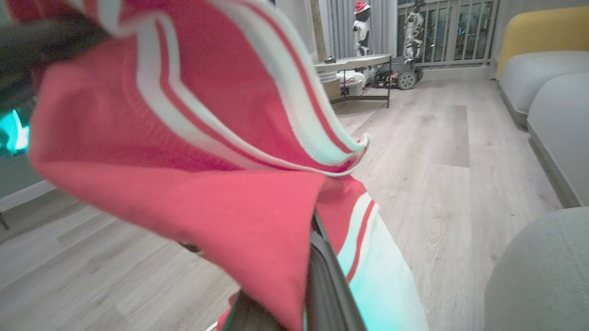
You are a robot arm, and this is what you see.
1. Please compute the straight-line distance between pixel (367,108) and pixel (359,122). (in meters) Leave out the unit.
0.48
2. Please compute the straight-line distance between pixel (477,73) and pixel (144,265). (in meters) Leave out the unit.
3.91
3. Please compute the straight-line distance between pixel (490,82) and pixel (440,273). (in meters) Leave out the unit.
2.99
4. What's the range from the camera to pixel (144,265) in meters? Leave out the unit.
0.86
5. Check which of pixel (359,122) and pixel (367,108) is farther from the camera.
pixel (367,108)
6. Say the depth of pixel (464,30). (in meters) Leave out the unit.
2.99
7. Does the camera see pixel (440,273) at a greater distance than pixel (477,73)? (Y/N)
N
